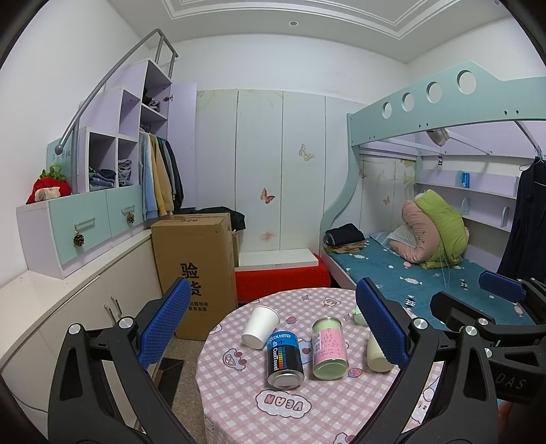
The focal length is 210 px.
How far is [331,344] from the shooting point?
0.332 m

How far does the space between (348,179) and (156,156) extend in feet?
5.300

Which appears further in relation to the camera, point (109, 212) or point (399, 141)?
point (399, 141)

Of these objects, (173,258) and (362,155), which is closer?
(173,258)

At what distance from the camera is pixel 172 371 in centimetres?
89.7

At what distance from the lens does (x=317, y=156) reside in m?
1.791

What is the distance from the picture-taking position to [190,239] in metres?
1.068

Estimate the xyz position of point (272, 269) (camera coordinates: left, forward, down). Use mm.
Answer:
(11, 1590, 390)

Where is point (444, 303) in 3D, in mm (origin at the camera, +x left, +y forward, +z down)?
(-109, 92, 54)

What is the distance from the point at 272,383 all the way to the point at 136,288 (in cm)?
88.8

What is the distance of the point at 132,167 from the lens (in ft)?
3.514

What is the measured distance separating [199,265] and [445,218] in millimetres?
1799

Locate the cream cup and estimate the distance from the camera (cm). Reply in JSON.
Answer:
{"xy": [375, 354], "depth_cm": 30.3}

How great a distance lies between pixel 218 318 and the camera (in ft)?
3.892

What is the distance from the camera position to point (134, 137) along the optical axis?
1033mm

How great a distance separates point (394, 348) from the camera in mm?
64

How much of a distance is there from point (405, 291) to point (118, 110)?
1.939 m

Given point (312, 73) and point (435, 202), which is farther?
point (312, 73)
